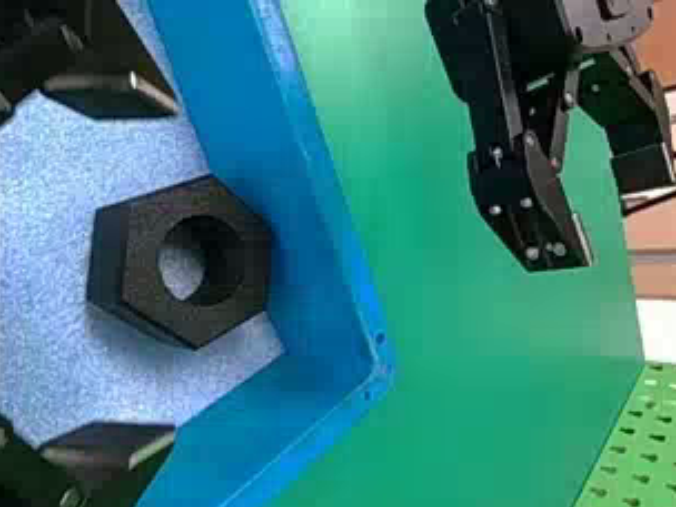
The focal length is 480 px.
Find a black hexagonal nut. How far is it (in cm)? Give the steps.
Position in the image: (196, 207)
Endpoints: (171, 343), (189, 182)
Size in pixels = √((189 - 171)² + (343 - 182)²) = 162 px
Real size ≈ 8.9 cm
Depth = focal length · real size / size in pixels = 480 · 8.9 / 162 = 26.4 cm
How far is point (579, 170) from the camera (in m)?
0.77
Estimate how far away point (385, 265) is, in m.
0.45
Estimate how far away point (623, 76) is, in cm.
21.3
